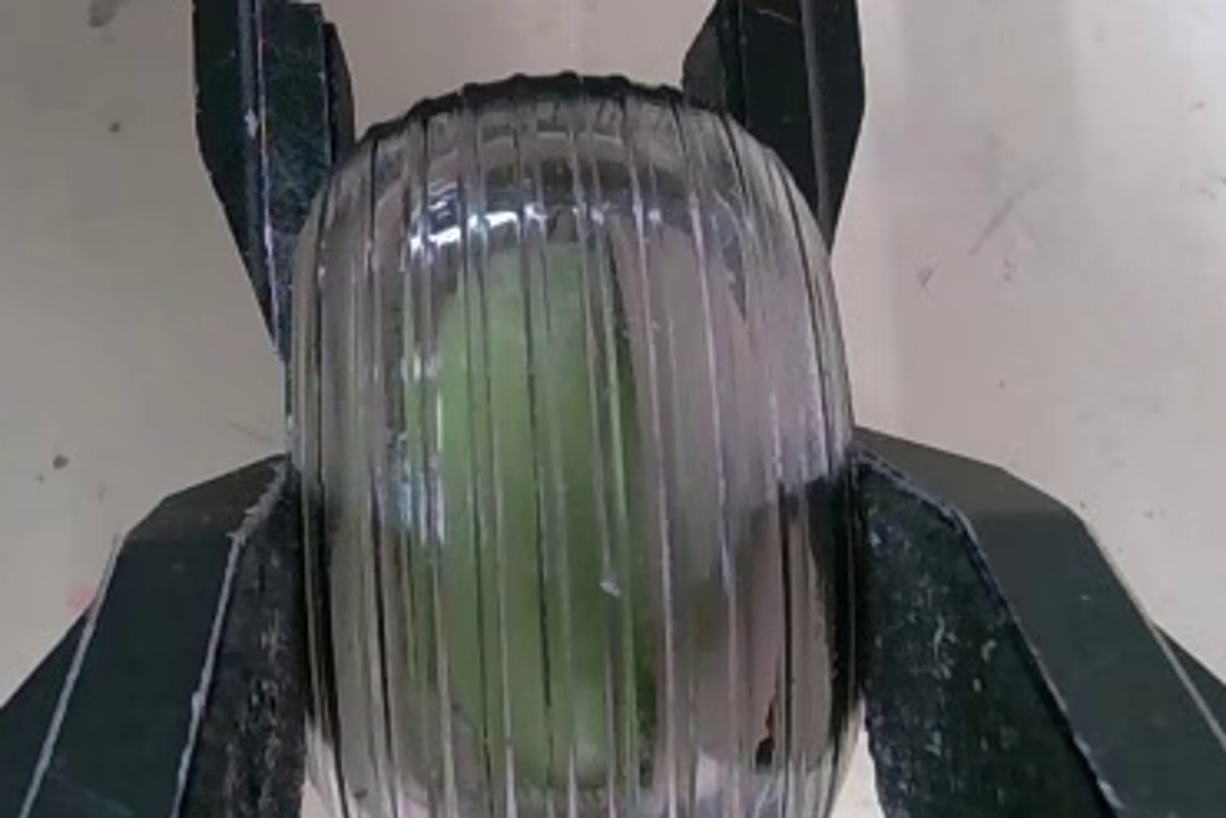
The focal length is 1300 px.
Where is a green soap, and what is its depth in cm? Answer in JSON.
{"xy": [521, 405], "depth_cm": 8.6}
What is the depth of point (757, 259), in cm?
9.5
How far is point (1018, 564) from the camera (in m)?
0.072
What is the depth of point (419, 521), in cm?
8.7
